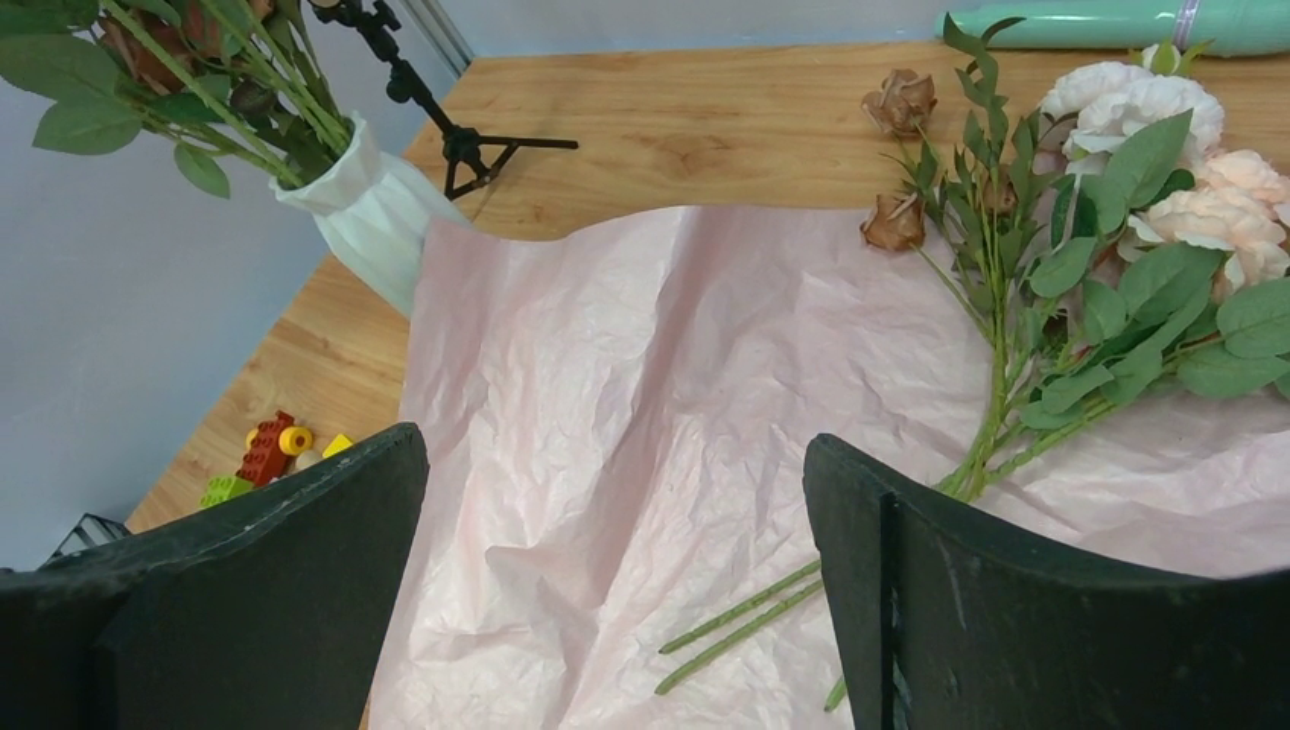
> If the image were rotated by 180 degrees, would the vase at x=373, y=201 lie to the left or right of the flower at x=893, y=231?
right
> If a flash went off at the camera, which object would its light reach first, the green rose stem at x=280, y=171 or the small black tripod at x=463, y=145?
the green rose stem
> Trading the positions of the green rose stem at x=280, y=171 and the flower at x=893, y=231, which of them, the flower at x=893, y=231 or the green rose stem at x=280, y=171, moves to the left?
the flower
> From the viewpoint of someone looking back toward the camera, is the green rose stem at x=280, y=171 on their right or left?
right
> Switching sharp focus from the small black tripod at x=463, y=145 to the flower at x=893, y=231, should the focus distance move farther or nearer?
nearer
